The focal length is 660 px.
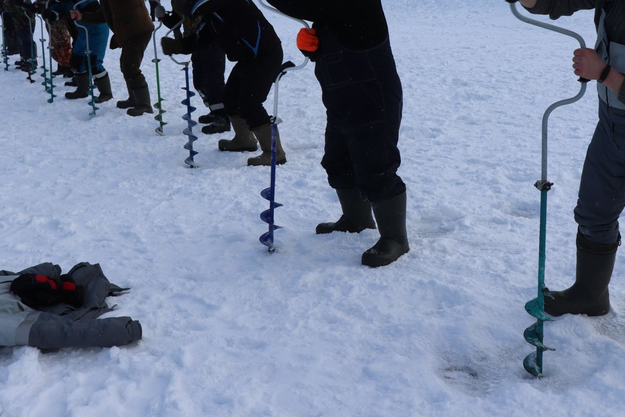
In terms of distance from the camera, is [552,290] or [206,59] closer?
[552,290]

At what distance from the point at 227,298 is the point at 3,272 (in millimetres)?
1231

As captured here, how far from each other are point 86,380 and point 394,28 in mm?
15387

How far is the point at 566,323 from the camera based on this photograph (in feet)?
10.3

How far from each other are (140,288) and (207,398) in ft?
4.01

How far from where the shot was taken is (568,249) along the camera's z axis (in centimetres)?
395

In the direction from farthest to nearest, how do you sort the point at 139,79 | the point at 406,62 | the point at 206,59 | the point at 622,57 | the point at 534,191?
1. the point at 406,62
2. the point at 139,79
3. the point at 206,59
4. the point at 534,191
5. the point at 622,57

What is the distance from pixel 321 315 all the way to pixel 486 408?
3.52 ft

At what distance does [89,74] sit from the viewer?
27.1 ft

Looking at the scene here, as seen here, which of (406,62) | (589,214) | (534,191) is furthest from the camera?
(406,62)

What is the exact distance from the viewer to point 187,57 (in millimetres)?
12090

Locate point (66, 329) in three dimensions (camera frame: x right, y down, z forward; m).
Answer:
(-1.11, 0.55, 3.23)

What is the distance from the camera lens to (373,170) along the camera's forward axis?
378cm

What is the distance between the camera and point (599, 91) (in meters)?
2.74

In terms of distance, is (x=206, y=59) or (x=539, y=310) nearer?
(x=539, y=310)

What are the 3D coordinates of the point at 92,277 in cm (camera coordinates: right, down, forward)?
(-117, 36, 375)

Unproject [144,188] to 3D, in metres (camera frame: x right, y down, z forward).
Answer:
(-1.37, -0.18, 5.66)

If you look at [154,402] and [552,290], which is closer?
[154,402]

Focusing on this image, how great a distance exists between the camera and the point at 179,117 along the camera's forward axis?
801 cm

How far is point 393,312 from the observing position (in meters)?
3.42

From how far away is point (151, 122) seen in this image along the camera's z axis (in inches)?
312

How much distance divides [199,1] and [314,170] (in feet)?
5.94

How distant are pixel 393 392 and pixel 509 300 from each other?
0.99 meters
